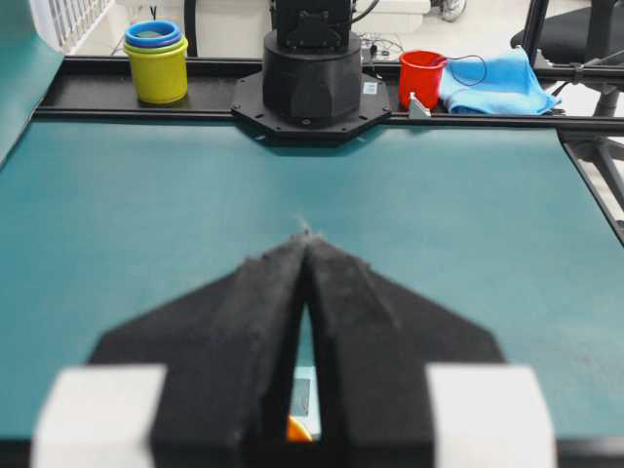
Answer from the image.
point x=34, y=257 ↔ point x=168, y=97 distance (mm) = 382
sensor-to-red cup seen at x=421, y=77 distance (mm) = 869
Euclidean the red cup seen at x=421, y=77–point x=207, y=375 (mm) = 834
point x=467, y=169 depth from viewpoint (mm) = 756
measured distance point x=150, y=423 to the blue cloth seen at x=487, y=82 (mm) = 930
